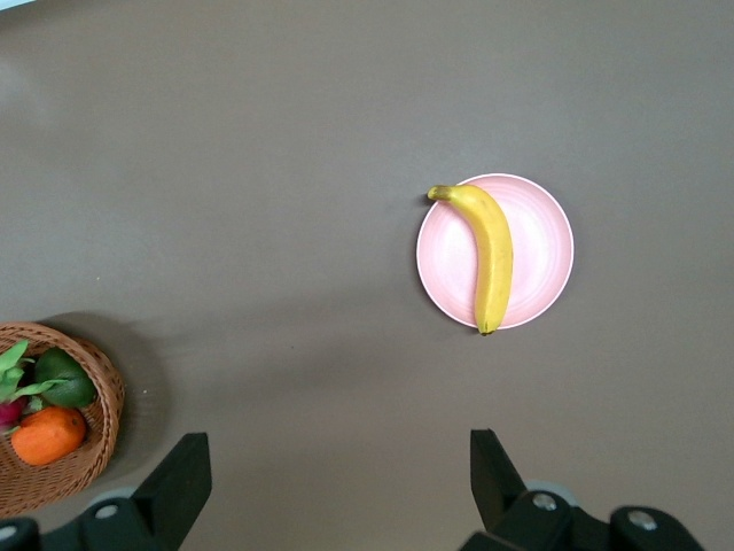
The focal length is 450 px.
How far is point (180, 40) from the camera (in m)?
0.575
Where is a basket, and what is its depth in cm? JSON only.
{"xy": [29, 488], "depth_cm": 59.9}
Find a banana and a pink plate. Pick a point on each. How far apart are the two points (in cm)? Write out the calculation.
Banana: at (470, 200), depth: about 53.5 cm
Pink plate: at (536, 217), depth: about 56.3 cm
Difference across the image: about 9.1 cm
Depth difference = 56.3 - 53.5 = 2.8 cm
Straight-line distance = sqrt(difference across the image^2 + depth difference^2) = sqrt(9.1^2 + 2.8^2) = 9.5 cm
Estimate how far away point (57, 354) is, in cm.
55.3
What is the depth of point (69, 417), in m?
0.572
